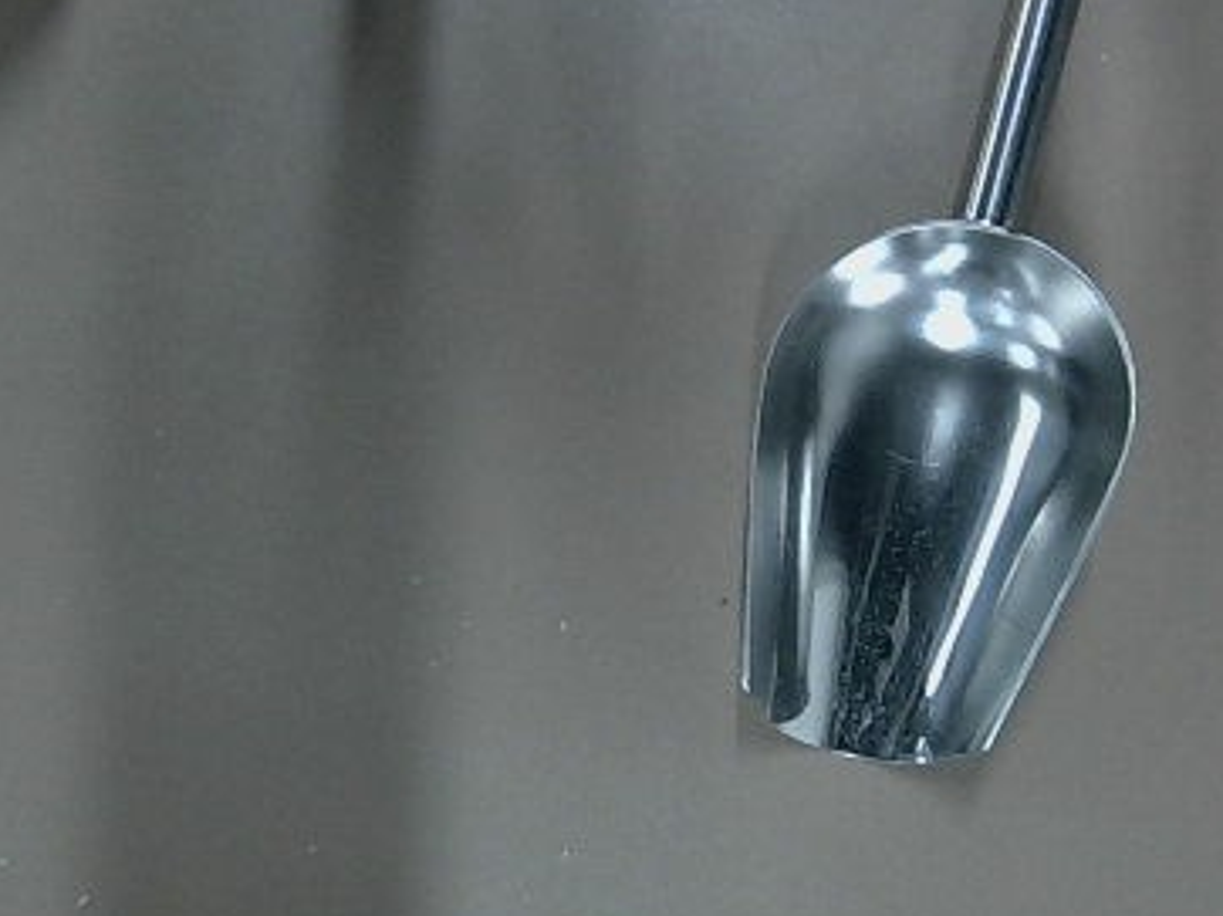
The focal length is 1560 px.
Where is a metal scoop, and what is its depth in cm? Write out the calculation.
Position in the image: (951, 376)
Edge pixels: (838, 261), (1134, 375)
Apparent size = √((1134 - 838)² + (375 - 261)²) = 317 px
Real size ≈ 8.3 cm
Distance from the camera = focal length × real size / apparent size = 1560 × 8.3 / 317 = 40.8 cm
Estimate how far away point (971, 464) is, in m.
0.422
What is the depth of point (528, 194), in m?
0.448
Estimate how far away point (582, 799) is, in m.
0.441
